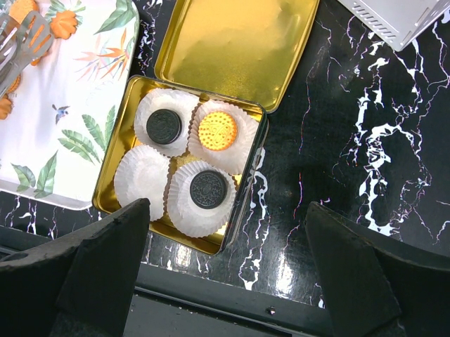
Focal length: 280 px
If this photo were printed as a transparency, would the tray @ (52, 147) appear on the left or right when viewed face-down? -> right
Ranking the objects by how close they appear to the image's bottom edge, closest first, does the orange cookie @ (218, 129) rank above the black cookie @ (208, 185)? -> no
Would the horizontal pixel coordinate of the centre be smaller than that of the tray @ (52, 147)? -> no
